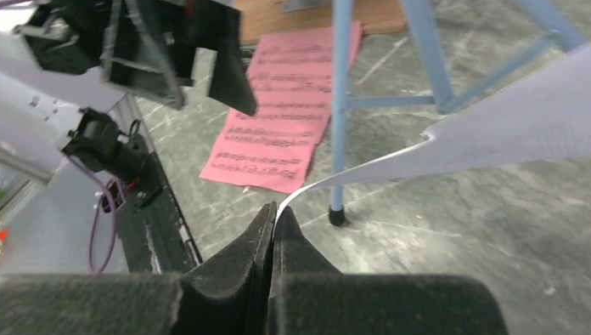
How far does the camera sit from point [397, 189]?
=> 0.426 m.
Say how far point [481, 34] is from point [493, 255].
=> 0.288 m.
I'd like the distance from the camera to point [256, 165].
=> 0.557 m.
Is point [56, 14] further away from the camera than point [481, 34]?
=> No.
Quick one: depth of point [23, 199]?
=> 0.926 m.
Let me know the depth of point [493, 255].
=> 0.344 m.
